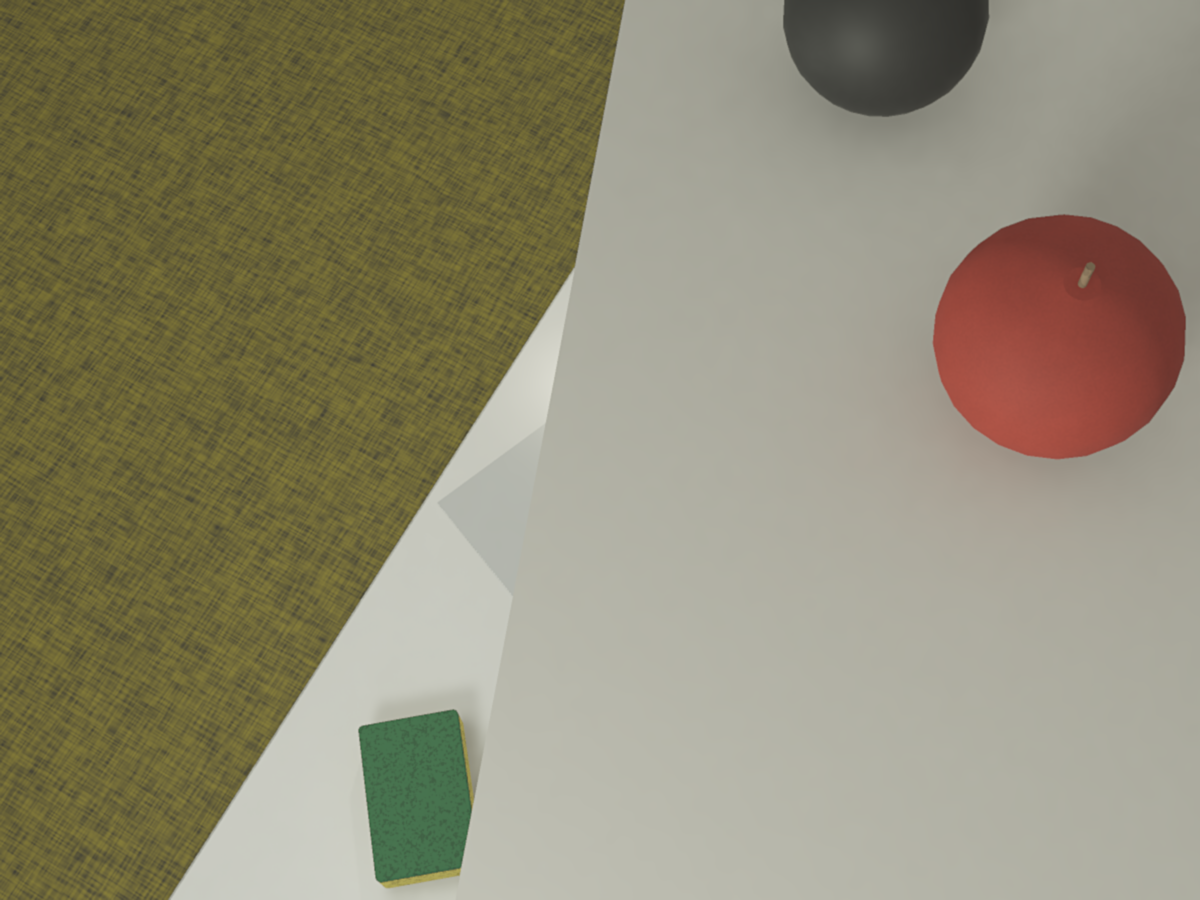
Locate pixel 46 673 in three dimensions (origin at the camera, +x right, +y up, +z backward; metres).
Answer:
(-0.622, -0.251, -1.883)

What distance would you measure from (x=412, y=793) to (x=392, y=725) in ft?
0.17

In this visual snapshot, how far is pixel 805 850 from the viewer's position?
1.579 ft

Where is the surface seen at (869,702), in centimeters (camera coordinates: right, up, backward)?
(8.0, -7.5, -49.7)

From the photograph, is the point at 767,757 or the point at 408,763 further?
the point at 408,763

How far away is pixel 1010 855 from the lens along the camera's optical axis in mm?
478

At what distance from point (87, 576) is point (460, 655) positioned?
85.1 cm

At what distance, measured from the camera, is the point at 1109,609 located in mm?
504

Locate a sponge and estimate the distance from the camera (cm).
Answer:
(417, 796), 115.4 cm

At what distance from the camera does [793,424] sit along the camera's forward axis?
20.94 inches

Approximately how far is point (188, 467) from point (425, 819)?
0.93m

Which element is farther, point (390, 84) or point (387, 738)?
point (390, 84)

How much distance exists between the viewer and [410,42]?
7.178 ft

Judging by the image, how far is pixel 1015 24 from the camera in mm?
586

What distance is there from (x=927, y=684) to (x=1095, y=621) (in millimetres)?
55

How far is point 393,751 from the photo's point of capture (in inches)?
45.93

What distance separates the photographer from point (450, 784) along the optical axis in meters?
1.16

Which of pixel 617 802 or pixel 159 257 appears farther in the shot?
pixel 159 257
